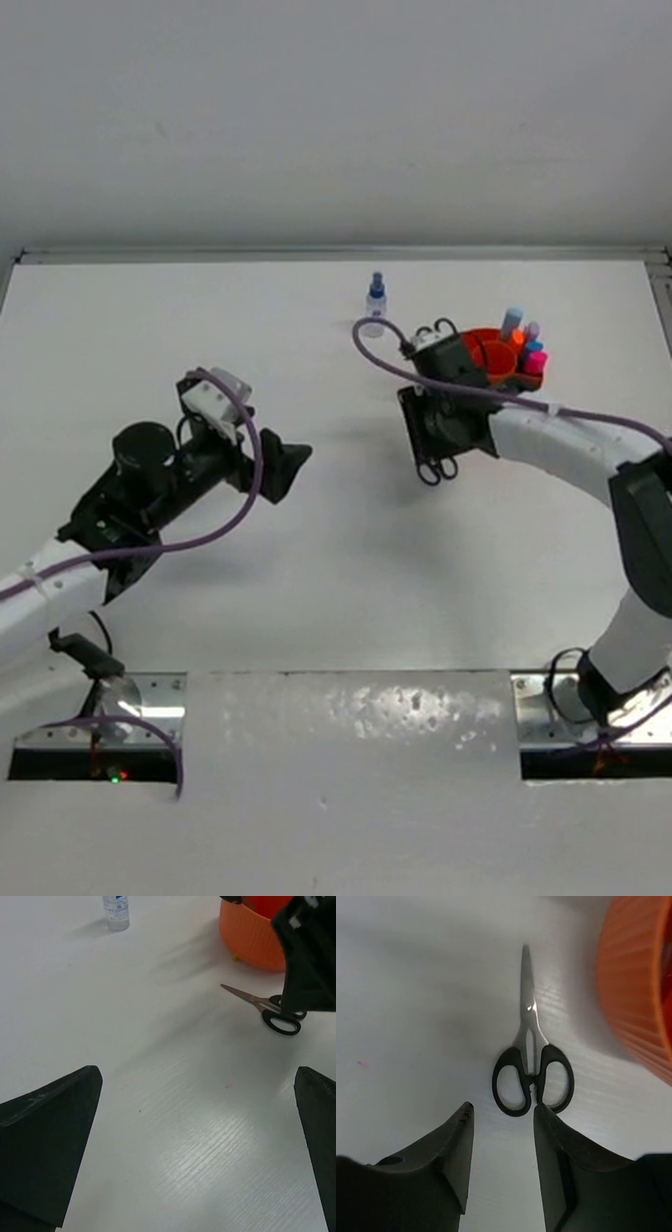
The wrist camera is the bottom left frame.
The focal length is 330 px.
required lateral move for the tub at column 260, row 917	Right
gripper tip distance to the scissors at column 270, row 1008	28.4 cm
